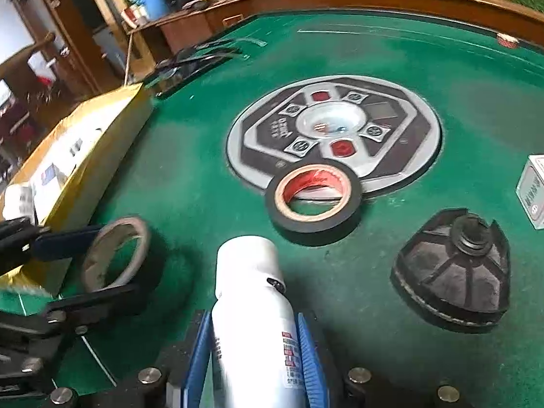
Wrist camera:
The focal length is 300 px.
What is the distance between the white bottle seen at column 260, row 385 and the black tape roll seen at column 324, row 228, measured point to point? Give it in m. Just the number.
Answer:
0.099
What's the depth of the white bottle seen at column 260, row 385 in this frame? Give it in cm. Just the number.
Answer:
9.0
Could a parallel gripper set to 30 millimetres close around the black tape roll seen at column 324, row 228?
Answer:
No.
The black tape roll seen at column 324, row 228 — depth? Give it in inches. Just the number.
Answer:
6.5
